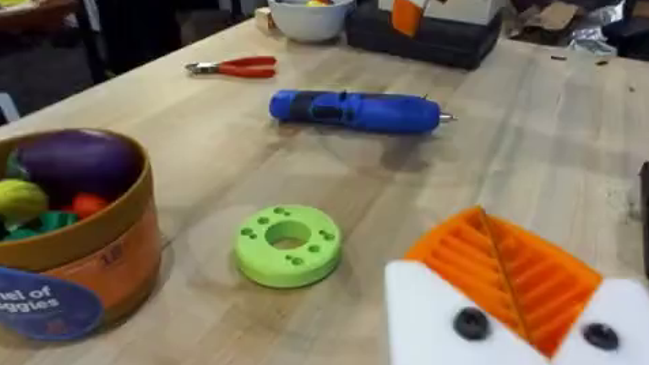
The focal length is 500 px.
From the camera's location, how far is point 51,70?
10.072 ft

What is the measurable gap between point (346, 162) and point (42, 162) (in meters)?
0.285

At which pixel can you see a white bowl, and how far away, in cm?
[309,10], 81.0 cm

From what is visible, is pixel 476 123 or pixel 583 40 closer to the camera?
pixel 476 123

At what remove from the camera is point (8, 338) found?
35.3 centimetres

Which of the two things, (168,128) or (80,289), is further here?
(168,128)

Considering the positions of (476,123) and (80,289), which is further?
(476,123)

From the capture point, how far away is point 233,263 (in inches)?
16.28

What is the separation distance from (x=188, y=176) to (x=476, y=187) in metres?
0.299

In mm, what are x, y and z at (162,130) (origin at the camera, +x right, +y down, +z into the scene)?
(-192, -62, 611)

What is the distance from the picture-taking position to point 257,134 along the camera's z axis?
601 millimetres

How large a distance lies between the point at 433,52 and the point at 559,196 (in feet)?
1.238

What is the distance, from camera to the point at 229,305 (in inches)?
14.75

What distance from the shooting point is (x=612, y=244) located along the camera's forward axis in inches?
16.88

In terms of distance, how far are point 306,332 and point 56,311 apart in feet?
0.526

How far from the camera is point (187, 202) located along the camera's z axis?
48.7 cm

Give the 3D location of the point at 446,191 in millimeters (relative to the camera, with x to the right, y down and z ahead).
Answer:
(126, 9, 500)

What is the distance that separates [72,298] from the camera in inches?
12.69
